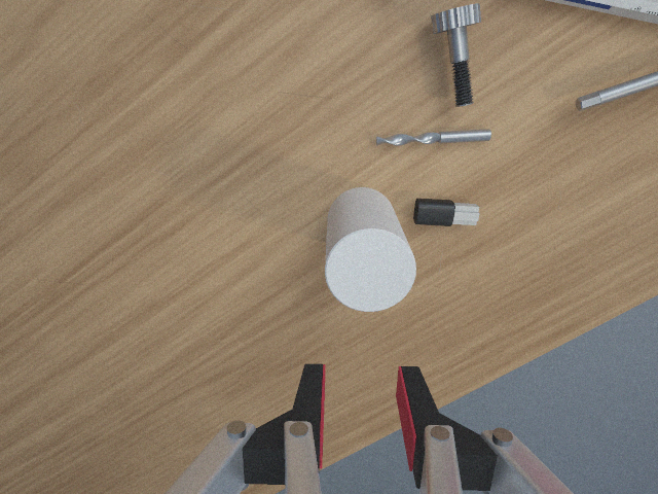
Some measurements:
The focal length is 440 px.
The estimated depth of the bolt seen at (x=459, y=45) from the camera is 226 mm.
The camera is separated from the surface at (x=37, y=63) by 247 mm.
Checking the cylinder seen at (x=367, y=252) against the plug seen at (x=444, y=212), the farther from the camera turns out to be the plug.
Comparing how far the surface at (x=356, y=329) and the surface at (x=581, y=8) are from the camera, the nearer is the surface at (x=581, y=8).
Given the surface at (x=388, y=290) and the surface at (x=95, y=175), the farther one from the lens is the surface at (x=95, y=175).
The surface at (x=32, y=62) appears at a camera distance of 247 mm.
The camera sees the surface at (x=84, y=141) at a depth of 263 mm.
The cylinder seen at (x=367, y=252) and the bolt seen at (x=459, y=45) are 119 mm apart.
